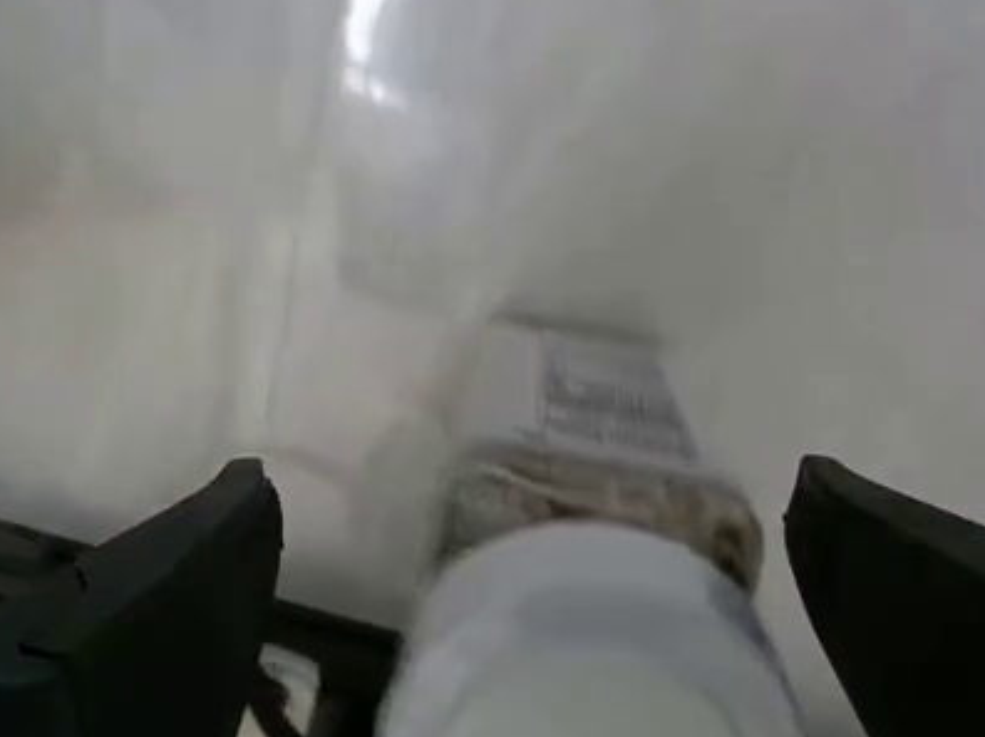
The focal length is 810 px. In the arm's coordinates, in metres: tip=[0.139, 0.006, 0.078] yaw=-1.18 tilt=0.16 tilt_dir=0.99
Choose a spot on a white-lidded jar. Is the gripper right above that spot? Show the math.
White-lidded jar: pixel (589, 616)
Spot straight below the gripper: (533, 503)
Offset right in the picture ≈ 0.005 m
Offset up in the picture ≈ 0.003 m
Picture right, in the arm's axes = (cos(yaw), sin(yaw)) = (cos(-1.18), sin(-1.18)) = (0.381, -0.925)
Picture up, in the arm's axes = (-sin(yaw), cos(yaw)) = (0.925, 0.381)
Move = offset right × picture right + offset up × picture up = 0.005 × (0.381, -0.925) + 0.003 × (0.925, 0.381) = (0.005, -0.003) m
New position = tip + move = (0.139, 0.006) + (0.005, -0.003) = (0.144, 0.003) m
Length of the move = √(0.005² + (-0.003)²) = 0.006 m
Lined up (within 0.02 m)? 0.006 < 0.02, so yes
